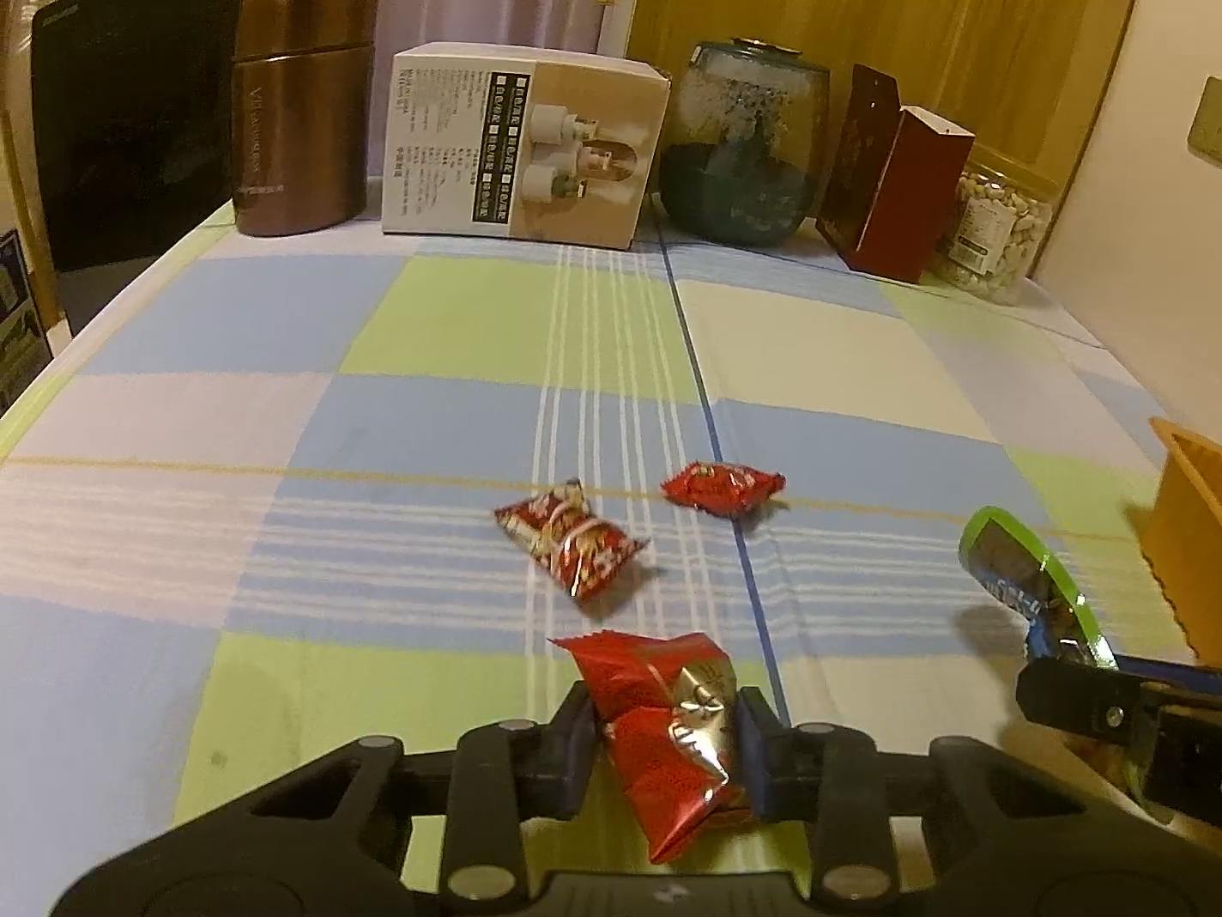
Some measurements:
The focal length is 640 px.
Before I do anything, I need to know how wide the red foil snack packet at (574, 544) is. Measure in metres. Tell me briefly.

I'd say 0.025 m.

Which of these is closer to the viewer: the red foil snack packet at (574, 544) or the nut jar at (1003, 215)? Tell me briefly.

Should be the red foil snack packet.

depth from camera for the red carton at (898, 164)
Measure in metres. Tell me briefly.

Its depth is about 0.405 m.

